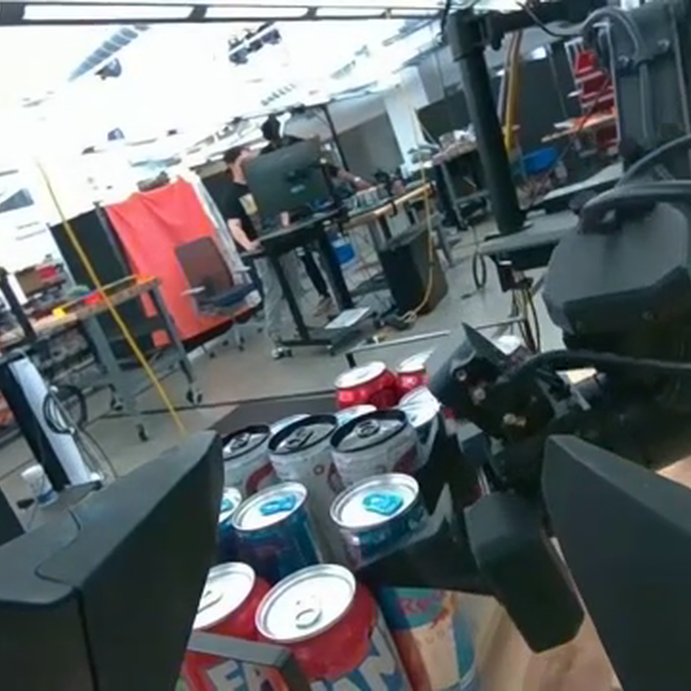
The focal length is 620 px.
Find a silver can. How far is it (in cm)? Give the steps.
Location: (375, 444)
Edges: (332, 455), (415, 438)
Apparent size = √((415 − 332)² + (455 − 438)²) = 85 px
Actual size ≈ 5.4 cm
Distance from the camera = focal length × actual size ÷ apparent size = 620 × 5.4 ÷ 85 = 39.4 cm
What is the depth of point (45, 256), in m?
5.062
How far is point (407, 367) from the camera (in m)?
0.594
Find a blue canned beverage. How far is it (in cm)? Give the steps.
Location: (381, 517)
Edges: (339, 533), (419, 496)
Apparent size = √((419 − 339)² + (533 − 496)²) = 88 px
Actual size ≈ 4.9 cm
Distance from the camera = focal length × actual size ÷ apparent size = 620 × 4.9 ÷ 88 = 34.5 cm
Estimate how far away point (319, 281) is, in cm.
503.4
